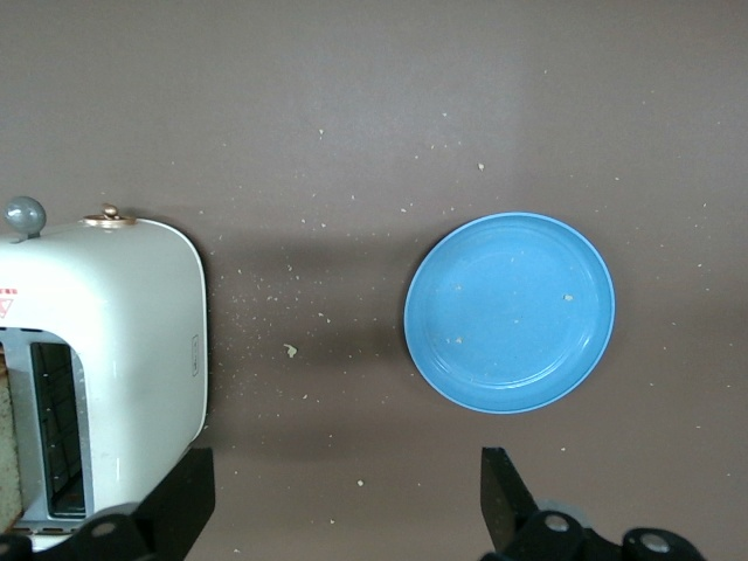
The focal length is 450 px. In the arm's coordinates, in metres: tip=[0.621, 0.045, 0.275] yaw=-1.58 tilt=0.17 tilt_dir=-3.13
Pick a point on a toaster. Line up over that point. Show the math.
Toaster: at (105, 327)
Where the gripper would land: (365, 276)
Gap right in the picture ≈ -0.159 m
Gap up in the picture ≈ 0.009 m, after correcting for the viewing angle (in raw pixels, the point is below the landing spot)
Picture right, in the arm's axes = (cos(yaw), sin(yaw)) = (cos(-1.58), sin(-1.58)) = (-0.009, -1.000)
Picture up, in the arm's axes = (-sin(yaw), cos(yaw)) = (1.000, -0.009)
Move = gap right × picture right + gap up × picture up = -0.159 × (-0.009, -1.000) + 0.009 × (1.000, -0.009) = (0.010, 0.159) m
New position = tip + move = (0.621, 0.045) + (0.010, 0.159) = (0.631, 0.204) m
Distance to move = √(0.010² + 0.159²) = 0.159 m
Lined up before moving (within 0.02 m)? 0.159 ≥ 0.02, so no
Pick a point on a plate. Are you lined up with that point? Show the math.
Plate: at (510, 303)
Where the gripper would land: (365, 276)
Gap right in the picture ≈ 0.140 m
Gap up in the picture ≈ -0.030 m
Picture right, in the arm's axes = (cos(yaw), sin(yaw)) = (cos(-1.58), sin(-1.58)) = (-0.009, -1.000)
Picture up, in the arm's axes = (-sin(yaw), cos(yaw)) = (1.000, -0.009)
Move = gap right × picture right + gap up × picture up = 0.140 × (-0.009, -1.000) + (-0.030) × (1.000, -0.009) = (-0.031, -0.140) m
New position = tip + move = (0.621, 0.045) + (-0.031, -0.140) = (0.590, -0.095) m
Distance to move = √((-0.031)² + (-0.140)²) = 0.143 m
Lined up (within 0.02 m)? 0.143 ≥ 0.02, so no
